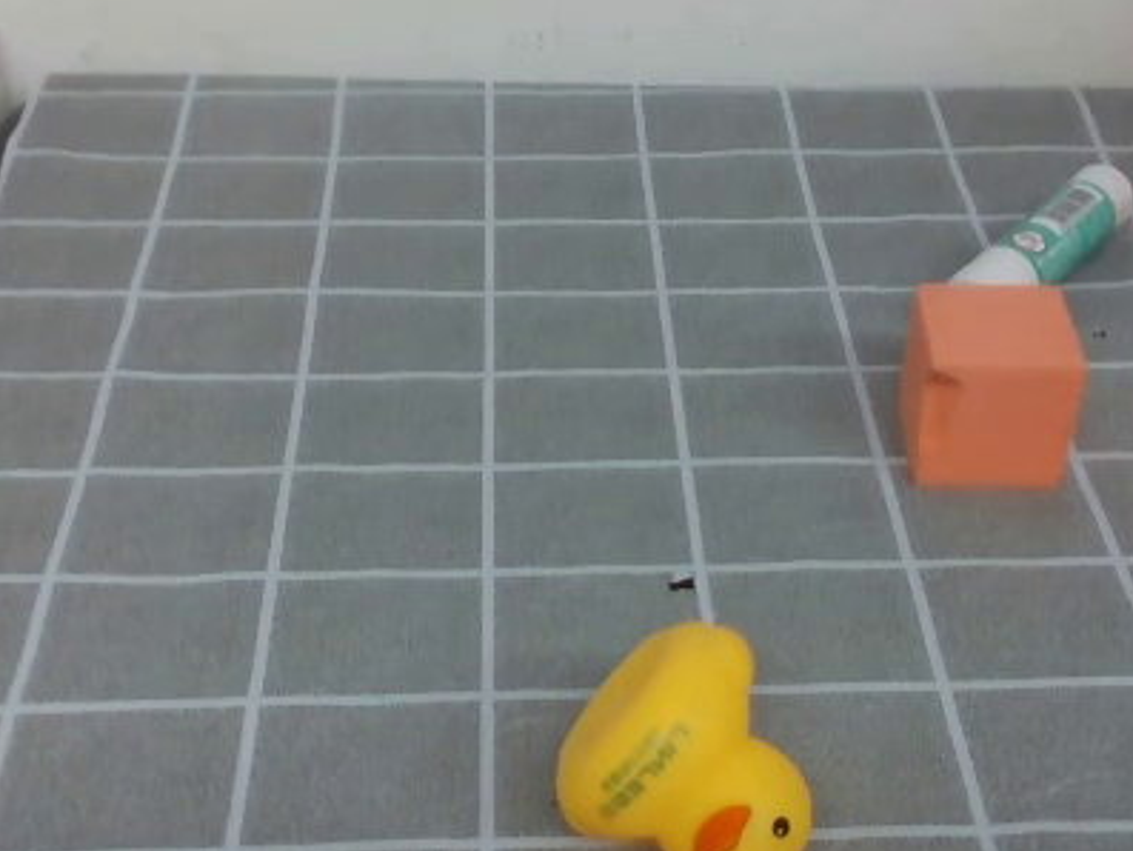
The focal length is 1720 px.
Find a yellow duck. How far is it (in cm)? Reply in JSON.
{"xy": [663, 761], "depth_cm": 31.0}
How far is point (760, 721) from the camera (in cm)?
36.4
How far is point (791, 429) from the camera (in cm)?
44.5
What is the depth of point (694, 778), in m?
0.311
